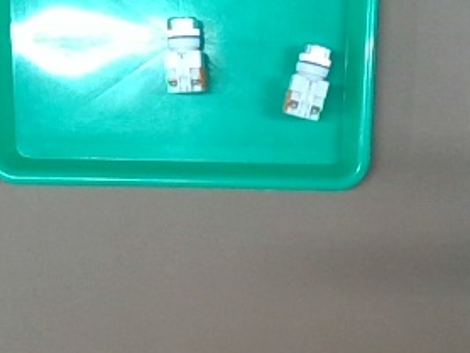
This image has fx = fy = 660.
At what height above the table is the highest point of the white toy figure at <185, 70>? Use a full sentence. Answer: Measured up from the table, the highest point of the white toy figure at <185, 70> is at 1.3 inches.
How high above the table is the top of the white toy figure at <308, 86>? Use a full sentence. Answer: Measured up from the table, the highest point of the white toy figure at <308, 86> is at 1.5 inches.
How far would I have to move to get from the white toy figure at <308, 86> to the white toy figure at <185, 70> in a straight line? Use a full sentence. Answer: The actual distance between the white toy figure at <308, 86> and the white toy figure at <185, 70> is close to 4.1 inches.
